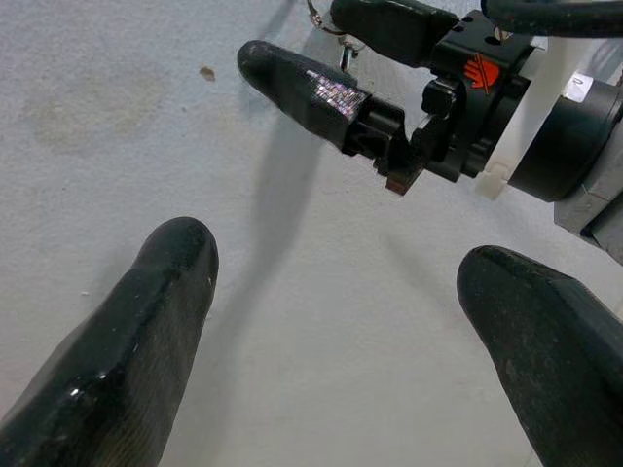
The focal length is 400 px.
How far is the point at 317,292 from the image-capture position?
1.082ft

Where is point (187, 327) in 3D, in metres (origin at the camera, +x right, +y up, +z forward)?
(-0.026, -0.019, 0.080)

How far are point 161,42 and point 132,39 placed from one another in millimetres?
14

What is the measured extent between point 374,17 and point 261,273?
0.628 ft

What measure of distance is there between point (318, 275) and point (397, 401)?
0.709ft

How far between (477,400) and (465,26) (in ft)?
1.50

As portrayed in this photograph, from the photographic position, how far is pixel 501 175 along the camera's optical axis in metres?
0.14

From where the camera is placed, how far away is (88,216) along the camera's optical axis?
25.0 centimetres

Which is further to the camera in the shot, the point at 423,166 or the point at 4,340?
the point at 4,340

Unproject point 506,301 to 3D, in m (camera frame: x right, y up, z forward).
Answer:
(0.041, -0.015, 0.084)

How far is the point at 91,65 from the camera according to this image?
0.21 metres

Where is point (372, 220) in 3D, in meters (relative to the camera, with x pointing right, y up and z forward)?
(0.044, 0.009, 0.303)

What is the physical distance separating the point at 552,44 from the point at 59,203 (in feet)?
0.86

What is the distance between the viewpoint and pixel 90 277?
27.3 cm

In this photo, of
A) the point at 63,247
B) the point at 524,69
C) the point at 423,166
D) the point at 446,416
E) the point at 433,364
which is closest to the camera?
the point at 524,69

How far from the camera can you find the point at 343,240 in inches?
12.11

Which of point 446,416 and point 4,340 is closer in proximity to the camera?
point 4,340

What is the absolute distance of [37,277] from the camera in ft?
0.87

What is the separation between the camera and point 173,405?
7.6 centimetres

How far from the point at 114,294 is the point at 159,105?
0.19 meters

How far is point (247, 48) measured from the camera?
166mm

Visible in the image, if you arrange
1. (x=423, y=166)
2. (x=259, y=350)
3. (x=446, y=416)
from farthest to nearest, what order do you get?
(x=446, y=416), (x=259, y=350), (x=423, y=166)

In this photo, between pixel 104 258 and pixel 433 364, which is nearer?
pixel 104 258
